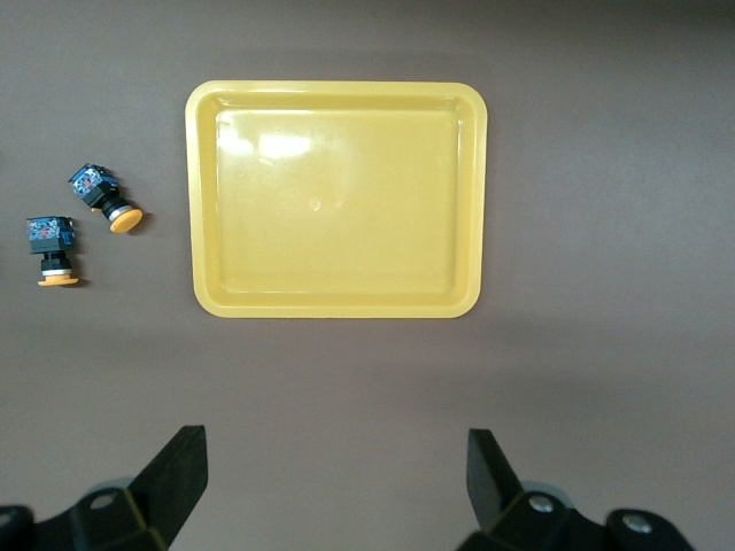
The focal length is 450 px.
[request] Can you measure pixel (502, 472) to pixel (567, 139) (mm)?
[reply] 499
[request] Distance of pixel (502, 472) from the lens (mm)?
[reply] 118
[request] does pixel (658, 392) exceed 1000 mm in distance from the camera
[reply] no
